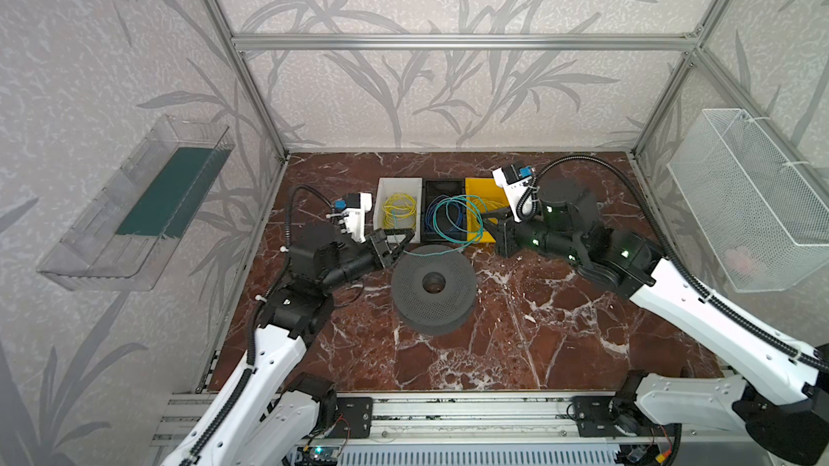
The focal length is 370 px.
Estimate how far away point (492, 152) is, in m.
1.241
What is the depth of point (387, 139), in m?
1.254
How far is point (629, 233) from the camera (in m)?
0.493
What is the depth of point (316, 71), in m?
1.057
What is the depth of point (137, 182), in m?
0.694
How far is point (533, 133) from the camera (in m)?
1.241
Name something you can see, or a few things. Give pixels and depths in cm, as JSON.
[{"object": "grey perforated spool", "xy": [434, 287], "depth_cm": 92.7}]
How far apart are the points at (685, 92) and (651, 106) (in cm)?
11.2
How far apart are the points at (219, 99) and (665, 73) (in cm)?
121.0
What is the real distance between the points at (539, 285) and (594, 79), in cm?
60.9
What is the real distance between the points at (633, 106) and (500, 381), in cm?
88.4
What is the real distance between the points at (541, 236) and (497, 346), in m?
0.398
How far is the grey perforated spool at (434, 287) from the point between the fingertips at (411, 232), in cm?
27.1
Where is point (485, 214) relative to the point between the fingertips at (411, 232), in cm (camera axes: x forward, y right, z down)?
-5.2, 13.5, -3.7
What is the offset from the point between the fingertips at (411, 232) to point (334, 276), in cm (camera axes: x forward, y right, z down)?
-11.7, -11.4, 5.6
